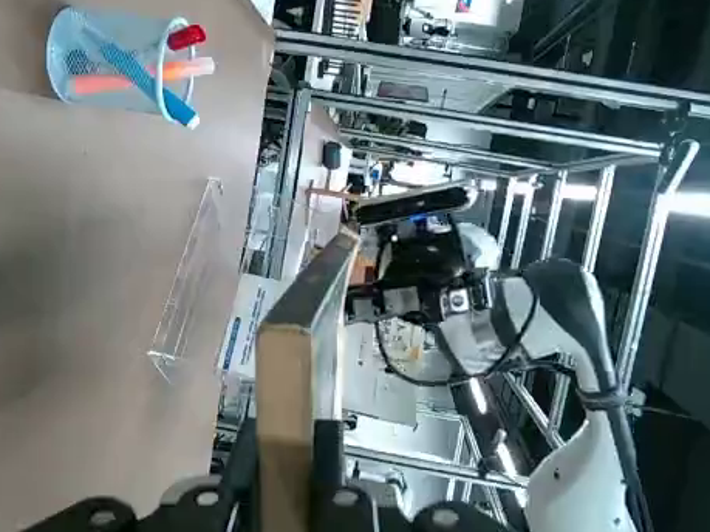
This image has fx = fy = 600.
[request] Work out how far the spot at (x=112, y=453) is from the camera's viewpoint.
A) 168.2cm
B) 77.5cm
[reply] B) 77.5cm
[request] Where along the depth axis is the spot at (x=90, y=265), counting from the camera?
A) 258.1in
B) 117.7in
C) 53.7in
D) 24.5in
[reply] D) 24.5in
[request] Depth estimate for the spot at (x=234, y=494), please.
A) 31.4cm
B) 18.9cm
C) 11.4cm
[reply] C) 11.4cm
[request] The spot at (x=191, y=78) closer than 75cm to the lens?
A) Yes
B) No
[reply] A) Yes
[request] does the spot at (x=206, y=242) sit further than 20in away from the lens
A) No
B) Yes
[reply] B) Yes
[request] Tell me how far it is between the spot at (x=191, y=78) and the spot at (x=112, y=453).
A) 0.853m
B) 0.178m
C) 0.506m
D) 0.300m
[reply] C) 0.506m
